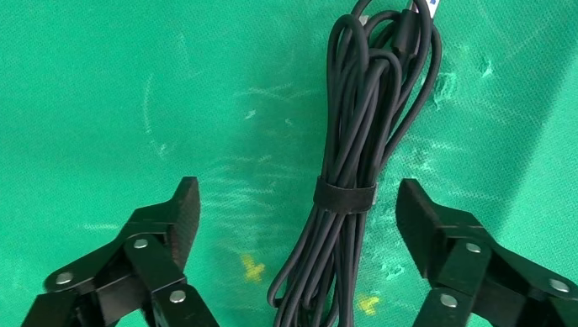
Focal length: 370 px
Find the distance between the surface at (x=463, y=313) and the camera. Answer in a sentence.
The picture puts the surface at (x=463, y=313) at a depth of 0.085 m.
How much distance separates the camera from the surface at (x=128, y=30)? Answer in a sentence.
From the viewpoint of this photo, the surface at (x=128, y=30) is 0.169 m away.
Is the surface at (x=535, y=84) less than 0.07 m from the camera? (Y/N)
N
